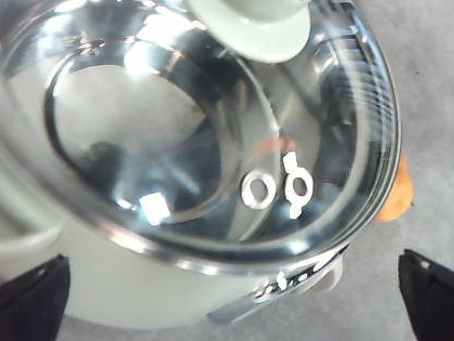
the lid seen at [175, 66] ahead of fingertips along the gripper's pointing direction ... 24.7 cm
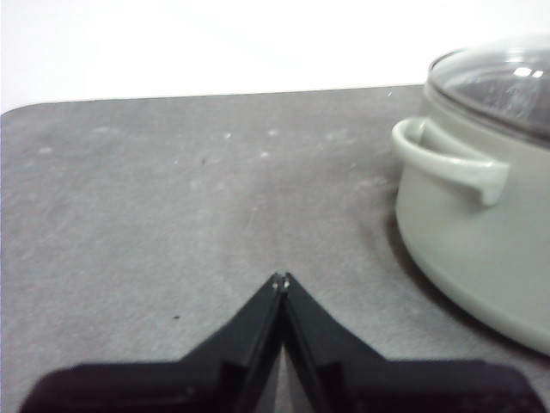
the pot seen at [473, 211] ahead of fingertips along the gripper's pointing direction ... 9.1 cm
